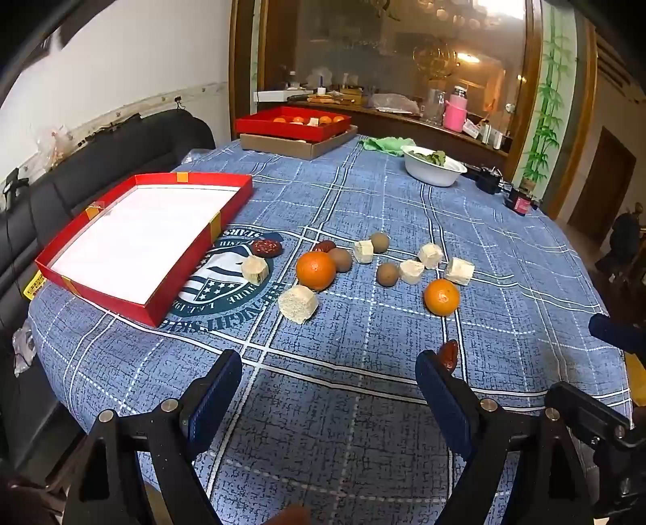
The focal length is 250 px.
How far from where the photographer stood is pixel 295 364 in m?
0.170

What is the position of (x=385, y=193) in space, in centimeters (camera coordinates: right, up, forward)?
(10.2, 15.5, 38.5)

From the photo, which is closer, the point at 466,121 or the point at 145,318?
the point at 145,318

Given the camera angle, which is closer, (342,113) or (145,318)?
(145,318)

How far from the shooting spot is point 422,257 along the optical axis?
0.827 ft

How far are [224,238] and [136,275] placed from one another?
113 millimetres

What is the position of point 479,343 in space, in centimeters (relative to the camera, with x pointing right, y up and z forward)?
(14.0, -5.1, 18.9)

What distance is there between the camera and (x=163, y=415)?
0.062 metres

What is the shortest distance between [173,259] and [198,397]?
0.690 feet

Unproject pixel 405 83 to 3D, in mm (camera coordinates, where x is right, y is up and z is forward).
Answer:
(382, 952, 832)

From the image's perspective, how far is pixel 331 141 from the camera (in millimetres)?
527

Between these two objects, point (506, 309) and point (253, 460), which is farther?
point (506, 309)

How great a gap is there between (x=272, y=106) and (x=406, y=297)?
123.3 cm

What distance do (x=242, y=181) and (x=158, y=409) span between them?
0.357 m

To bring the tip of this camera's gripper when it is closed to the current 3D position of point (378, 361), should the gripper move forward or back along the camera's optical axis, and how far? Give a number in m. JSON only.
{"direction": "forward", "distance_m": 0.046}

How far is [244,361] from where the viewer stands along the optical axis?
0.550 feet

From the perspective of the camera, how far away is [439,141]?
0.742 metres

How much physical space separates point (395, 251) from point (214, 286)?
197mm

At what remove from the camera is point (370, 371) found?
0.170 meters

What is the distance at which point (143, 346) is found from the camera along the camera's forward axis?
159mm

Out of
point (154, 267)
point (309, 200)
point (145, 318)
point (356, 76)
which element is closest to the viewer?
point (145, 318)

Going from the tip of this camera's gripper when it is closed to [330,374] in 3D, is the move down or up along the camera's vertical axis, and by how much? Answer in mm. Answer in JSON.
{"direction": "down", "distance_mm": 27}

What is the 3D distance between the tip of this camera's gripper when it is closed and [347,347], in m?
0.057

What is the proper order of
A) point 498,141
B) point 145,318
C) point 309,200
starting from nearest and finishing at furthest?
point 145,318 → point 309,200 → point 498,141

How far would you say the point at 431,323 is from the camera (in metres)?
0.206

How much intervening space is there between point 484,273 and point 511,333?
93 millimetres

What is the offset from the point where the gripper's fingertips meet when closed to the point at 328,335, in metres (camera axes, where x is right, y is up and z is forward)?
(0.003, -0.003, 0.061)
